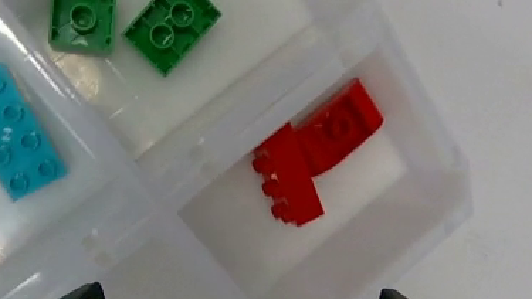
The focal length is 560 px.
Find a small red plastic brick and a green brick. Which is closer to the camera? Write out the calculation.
Small red plastic brick: pixel (334, 133), depth ≈ 33.8 cm
Green brick: pixel (182, 14), depth ≈ 30.3 cm
Comparison: 30.3 < 33.8
Answer: green brick
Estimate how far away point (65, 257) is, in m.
0.247
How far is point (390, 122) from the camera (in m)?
0.359
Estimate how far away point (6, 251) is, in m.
0.311
